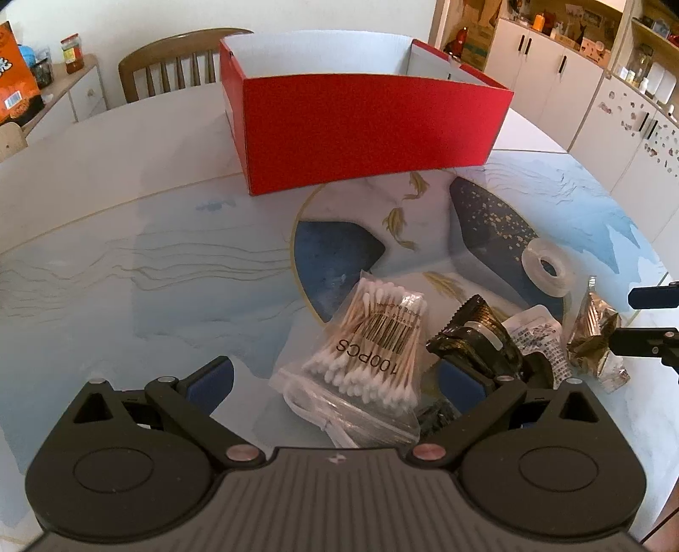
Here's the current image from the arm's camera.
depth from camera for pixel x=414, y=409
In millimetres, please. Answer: ~149 millimetres
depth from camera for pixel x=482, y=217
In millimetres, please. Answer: ~284 millimetres
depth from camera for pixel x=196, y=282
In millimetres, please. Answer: ~210 millimetres
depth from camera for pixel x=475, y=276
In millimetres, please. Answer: ~238 millimetres
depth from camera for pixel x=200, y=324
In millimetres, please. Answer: ~192 millimetres
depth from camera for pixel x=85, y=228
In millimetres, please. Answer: ~231 millimetres
